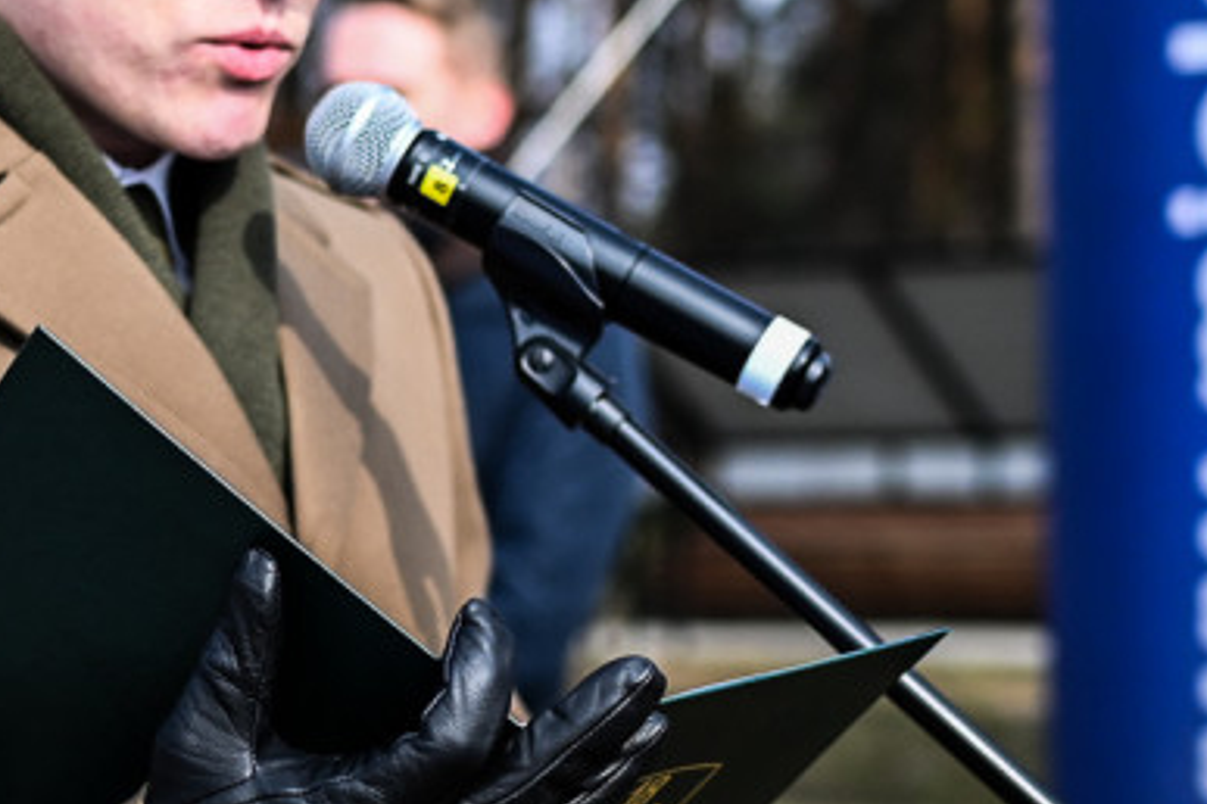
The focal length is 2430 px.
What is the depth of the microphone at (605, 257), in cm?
147.6
